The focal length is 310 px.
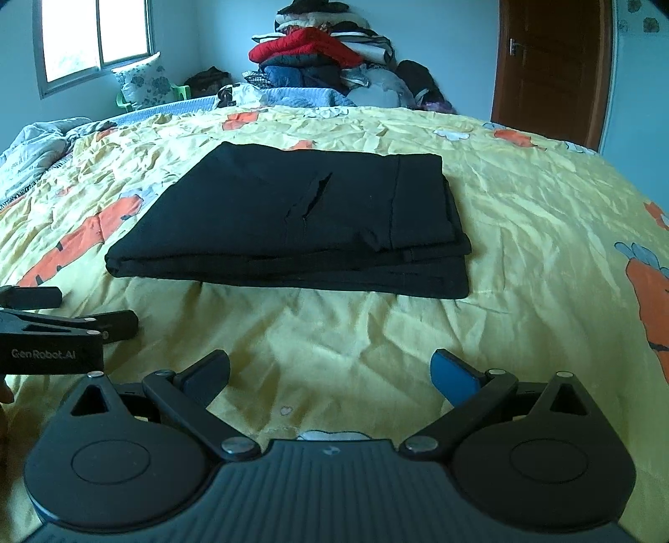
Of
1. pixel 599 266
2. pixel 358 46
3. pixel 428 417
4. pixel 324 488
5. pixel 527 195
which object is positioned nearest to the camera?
pixel 324 488

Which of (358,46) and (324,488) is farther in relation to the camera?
(358,46)

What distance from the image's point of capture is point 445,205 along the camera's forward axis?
0.22 m

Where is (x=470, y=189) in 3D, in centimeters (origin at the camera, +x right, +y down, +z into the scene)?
(14.4, -9.7, 29.6)

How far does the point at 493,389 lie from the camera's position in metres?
0.08

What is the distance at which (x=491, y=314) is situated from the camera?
0.17 m

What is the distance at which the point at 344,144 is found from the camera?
406 millimetres

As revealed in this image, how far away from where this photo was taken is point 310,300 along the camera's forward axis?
0.19 meters

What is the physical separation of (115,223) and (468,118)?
26.49 inches

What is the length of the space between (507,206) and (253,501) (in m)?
0.31

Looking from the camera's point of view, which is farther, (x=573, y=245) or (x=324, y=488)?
(x=573, y=245)

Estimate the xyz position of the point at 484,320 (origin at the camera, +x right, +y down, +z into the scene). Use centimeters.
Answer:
(8.8, 2.3, 16.4)

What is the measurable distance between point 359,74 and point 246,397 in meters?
2.06

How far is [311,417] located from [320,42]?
1890 mm

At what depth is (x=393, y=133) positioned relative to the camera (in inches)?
17.94

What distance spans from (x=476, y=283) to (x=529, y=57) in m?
2.38

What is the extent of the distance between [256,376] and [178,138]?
57.1 centimetres

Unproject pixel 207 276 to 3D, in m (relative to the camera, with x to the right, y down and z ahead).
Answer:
(-0.084, -0.003, 0.199)

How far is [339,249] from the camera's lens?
18.9cm

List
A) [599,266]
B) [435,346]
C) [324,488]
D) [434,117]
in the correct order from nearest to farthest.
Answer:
1. [324,488]
2. [435,346]
3. [599,266]
4. [434,117]

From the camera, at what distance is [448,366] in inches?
4.48

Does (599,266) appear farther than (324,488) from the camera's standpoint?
Yes

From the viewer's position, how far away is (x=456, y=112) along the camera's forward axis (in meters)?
1.92
